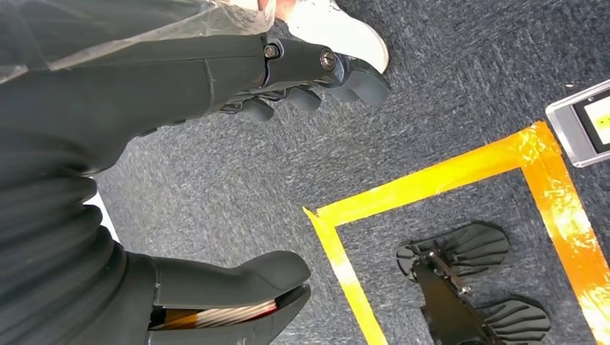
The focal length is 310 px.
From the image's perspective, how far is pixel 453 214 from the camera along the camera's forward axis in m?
0.677

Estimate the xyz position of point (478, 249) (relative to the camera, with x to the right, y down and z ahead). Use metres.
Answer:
(0.360, 0.155, 0.649)

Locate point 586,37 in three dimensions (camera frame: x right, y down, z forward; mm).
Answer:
(451, -223, 496)

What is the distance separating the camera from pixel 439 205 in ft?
2.261

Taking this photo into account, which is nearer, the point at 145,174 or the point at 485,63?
the point at 485,63

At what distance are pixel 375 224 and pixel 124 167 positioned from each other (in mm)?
1228

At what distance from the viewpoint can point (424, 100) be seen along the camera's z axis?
650mm

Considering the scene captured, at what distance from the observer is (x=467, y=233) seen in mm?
654

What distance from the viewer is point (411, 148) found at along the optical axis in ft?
2.271

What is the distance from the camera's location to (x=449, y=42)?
0.600 meters

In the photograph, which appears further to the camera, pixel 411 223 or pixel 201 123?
pixel 201 123

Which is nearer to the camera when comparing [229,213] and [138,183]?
[229,213]

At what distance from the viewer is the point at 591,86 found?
0.508m

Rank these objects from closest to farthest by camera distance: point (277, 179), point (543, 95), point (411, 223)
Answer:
point (543, 95) < point (411, 223) < point (277, 179)

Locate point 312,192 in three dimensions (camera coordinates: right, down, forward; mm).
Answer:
(14, 47, 875)

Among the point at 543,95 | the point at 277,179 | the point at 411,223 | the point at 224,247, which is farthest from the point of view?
the point at 224,247

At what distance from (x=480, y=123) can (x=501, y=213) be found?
0.618 feet

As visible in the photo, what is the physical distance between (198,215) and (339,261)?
0.618 meters

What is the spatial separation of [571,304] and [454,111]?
443 mm

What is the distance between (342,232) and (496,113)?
466 millimetres

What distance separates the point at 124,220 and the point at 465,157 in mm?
1591

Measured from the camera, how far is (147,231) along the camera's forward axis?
1.469 meters

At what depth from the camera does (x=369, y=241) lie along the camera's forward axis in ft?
2.670
